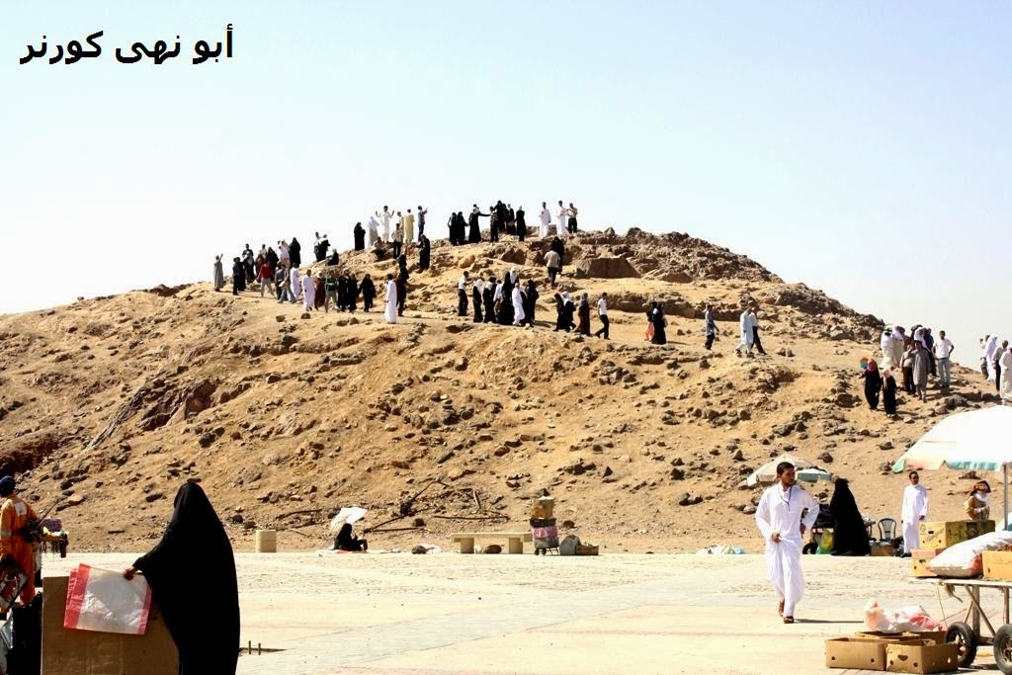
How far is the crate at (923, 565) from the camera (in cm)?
1160.2
